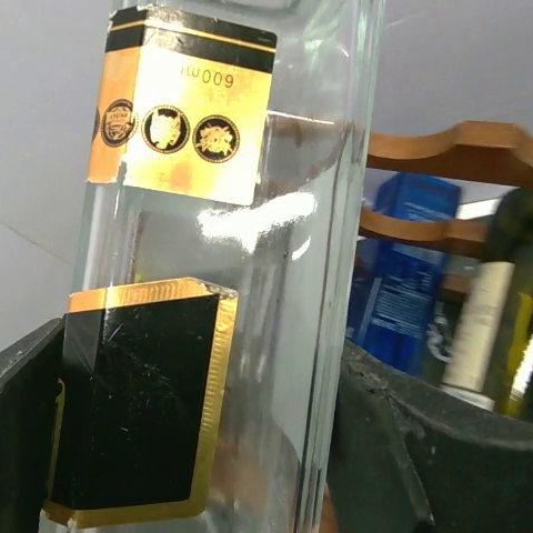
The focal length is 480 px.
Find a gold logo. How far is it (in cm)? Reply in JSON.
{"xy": [164, 128], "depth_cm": 10.5}
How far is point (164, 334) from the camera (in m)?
0.11
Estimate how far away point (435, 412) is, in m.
0.08
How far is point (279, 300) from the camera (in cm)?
11.0
